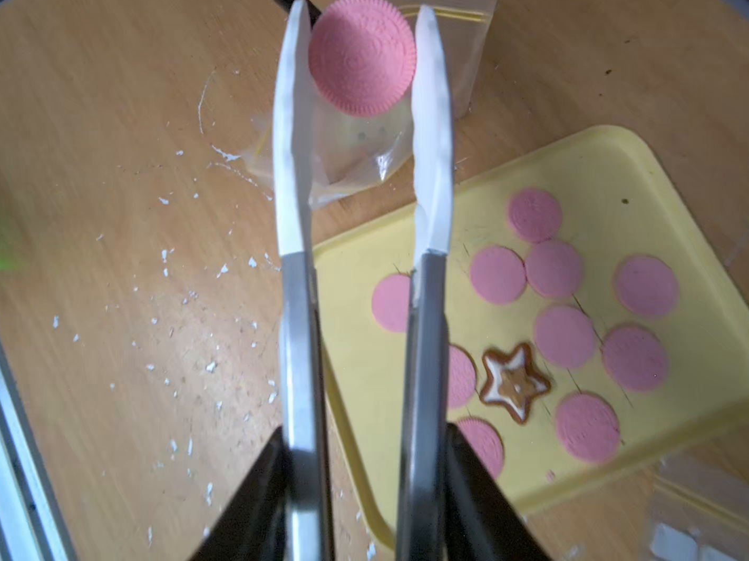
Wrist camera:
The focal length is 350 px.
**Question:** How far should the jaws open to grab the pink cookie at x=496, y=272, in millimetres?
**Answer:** 43 mm.

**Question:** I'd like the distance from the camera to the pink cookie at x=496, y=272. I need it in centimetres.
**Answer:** 28.2 cm.

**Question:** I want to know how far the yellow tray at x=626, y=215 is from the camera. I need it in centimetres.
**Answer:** 28.3 cm.

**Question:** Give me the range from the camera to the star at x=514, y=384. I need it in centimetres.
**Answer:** 26.3 cm.

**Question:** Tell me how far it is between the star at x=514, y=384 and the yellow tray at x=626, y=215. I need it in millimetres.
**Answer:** 155 mm.

